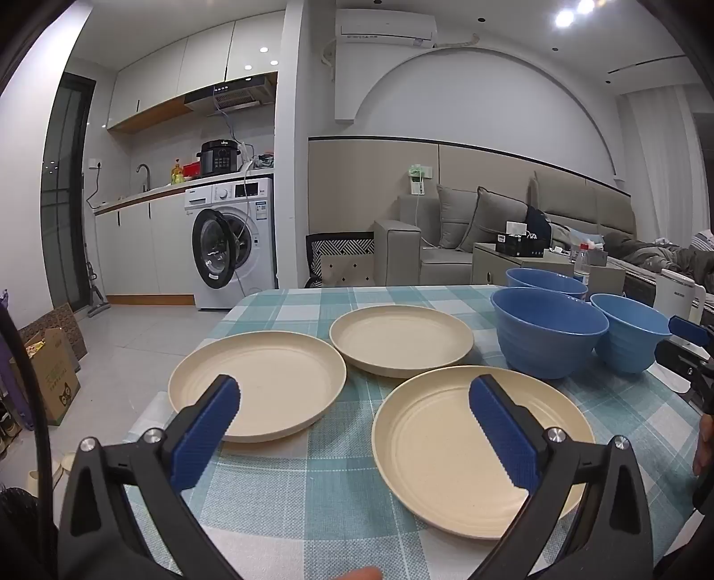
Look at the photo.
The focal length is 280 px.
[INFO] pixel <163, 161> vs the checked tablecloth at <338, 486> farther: pixel <163, 161>
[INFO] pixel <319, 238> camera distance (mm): 2112
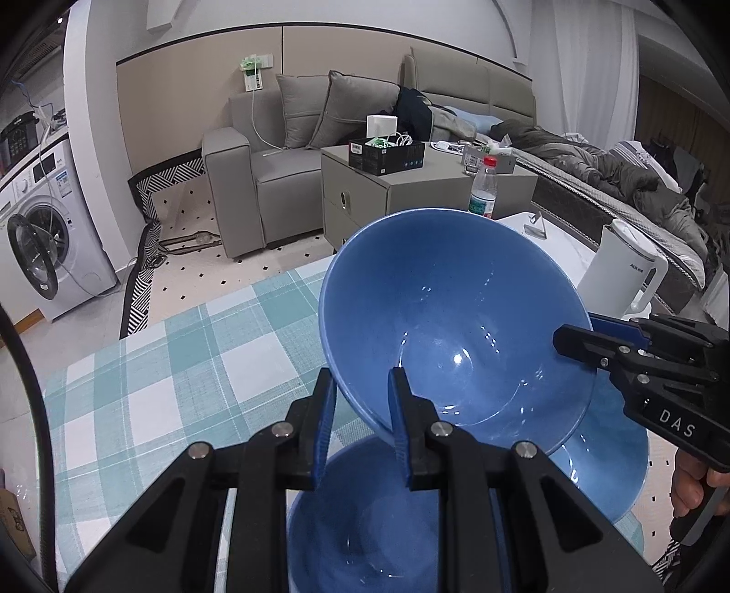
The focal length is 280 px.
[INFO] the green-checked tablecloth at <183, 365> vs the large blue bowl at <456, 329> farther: green-checked tablecloth
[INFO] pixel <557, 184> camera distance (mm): 1074
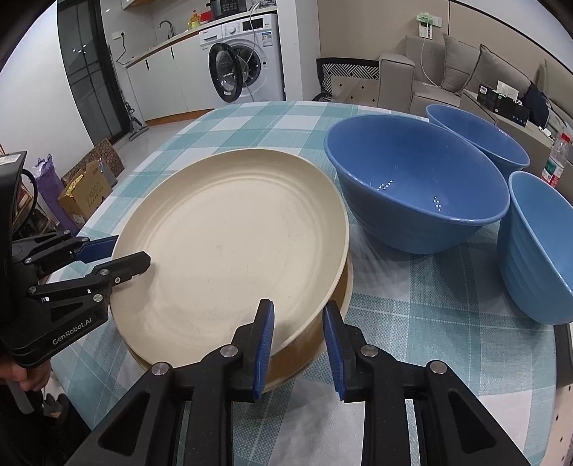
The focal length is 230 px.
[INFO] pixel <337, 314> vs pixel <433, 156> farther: pixel <433, 156>
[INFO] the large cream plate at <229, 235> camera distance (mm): 187
